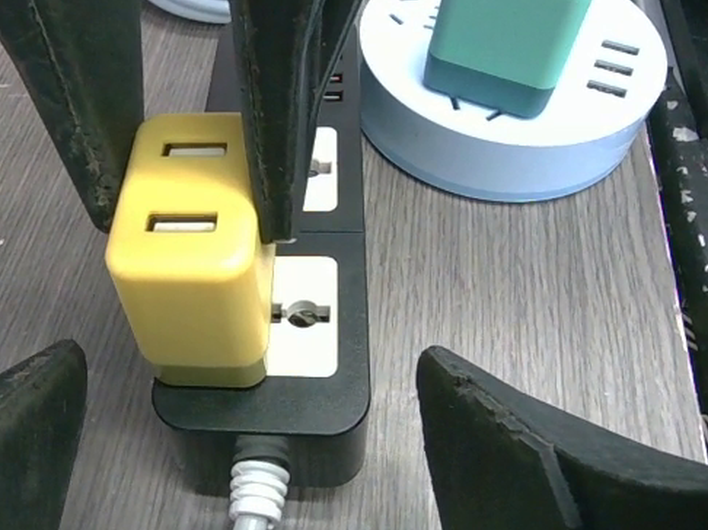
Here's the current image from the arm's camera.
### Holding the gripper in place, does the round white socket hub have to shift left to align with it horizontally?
yep

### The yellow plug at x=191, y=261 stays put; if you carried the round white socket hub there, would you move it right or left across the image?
left

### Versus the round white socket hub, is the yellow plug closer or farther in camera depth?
closer

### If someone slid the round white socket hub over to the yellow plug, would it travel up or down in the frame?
down

